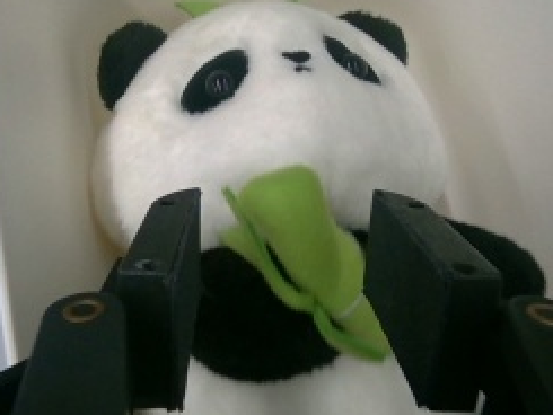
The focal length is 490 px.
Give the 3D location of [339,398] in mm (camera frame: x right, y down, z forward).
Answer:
(18, 54, 143)

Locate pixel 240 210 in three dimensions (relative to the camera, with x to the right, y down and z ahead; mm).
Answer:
(-10, 1, 139)

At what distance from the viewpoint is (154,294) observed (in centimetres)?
7.1

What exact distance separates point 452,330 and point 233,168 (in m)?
0.085

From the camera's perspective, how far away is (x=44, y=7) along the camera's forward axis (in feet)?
0.520

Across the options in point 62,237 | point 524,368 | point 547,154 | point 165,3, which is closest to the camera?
point 524,368

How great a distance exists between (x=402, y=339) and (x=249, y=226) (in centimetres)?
6.2

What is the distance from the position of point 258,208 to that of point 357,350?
0.163ft

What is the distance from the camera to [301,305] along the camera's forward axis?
13.6 centimetres

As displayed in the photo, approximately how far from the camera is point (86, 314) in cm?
6.7

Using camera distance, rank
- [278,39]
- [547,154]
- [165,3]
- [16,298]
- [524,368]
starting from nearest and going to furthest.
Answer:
[524,368] → [16,298] → [278,39] → [547,154] → [165,3]

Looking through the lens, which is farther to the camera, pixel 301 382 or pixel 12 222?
pixel 301 382

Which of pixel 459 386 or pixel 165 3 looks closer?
pixel 459 386

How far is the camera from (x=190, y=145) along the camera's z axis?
5.86 inches

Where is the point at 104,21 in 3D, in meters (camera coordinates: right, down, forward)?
(-0.074, -0.080, 0.203)

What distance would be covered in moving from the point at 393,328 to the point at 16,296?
0.084 meters

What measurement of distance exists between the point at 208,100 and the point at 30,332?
0.088 meters

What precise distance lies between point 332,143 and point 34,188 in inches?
3.43

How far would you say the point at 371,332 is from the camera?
5.16 inches

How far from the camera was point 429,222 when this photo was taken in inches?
3.59

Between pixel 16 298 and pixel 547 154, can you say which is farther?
pixel 547 154

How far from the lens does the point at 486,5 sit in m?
0.208

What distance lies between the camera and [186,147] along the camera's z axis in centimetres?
15.0
